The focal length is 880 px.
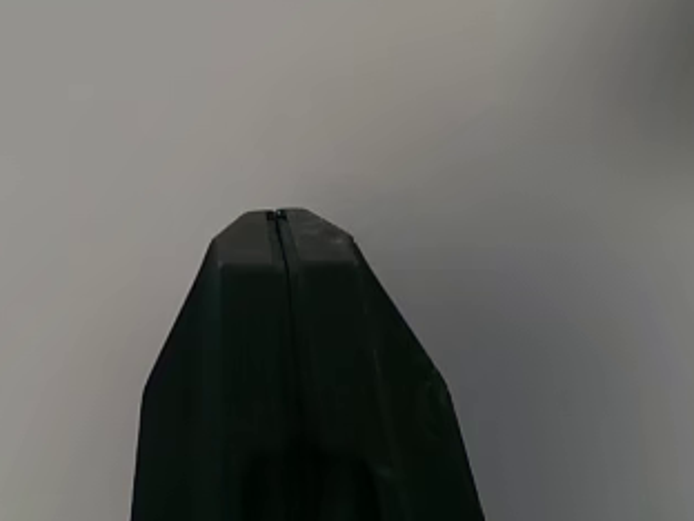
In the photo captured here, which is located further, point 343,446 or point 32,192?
point 32,192

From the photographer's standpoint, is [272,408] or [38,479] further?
[38,479]

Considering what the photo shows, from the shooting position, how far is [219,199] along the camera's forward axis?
7.16 inches

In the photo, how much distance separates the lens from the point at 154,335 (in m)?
0.180

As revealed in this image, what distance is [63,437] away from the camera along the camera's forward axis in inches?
7.14

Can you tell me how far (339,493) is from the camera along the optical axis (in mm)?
77

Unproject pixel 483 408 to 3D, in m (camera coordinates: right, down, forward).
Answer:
(0.023, 0.025, 0.158)

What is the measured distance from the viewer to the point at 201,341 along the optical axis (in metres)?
0.089

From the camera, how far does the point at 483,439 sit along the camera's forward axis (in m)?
0.157

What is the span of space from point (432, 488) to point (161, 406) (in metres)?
0.027

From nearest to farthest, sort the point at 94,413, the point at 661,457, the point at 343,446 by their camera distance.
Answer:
1. the point at 343,446
2. the point at 661,457
3. the point at 94,413

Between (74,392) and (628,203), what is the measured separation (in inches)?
4.52

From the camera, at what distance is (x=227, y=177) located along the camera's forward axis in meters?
0.182

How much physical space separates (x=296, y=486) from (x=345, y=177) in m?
0.104

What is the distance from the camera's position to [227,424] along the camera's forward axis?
7.9 centimetres

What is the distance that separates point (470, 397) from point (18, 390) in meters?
0.097

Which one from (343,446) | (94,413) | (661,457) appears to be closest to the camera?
(343,446)

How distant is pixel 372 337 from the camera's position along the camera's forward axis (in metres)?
0.089

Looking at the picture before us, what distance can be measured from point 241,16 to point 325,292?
4.50 inches

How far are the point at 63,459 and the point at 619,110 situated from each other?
0.420 feet

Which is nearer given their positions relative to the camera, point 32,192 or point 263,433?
point 263,433

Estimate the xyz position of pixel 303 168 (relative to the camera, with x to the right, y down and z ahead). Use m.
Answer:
(-0.009, -0.019, 0.177)

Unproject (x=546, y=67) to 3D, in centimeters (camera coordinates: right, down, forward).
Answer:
(3.6, -3.5, 16.7)
